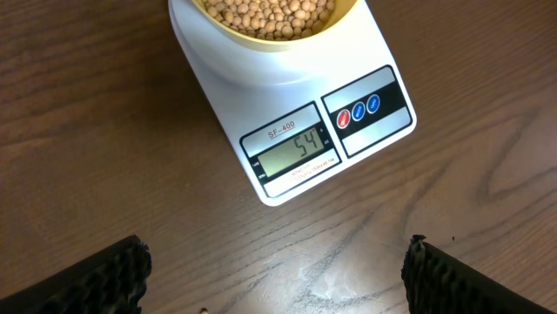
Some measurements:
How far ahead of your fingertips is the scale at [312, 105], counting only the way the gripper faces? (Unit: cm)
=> 15 cm more.
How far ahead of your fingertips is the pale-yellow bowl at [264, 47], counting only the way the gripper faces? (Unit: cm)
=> 13 cm more.
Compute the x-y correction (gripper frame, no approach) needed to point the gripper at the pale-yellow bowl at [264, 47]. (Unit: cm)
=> Shift 1 cm to the left and 5 cm up.
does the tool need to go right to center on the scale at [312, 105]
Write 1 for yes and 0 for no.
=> 1
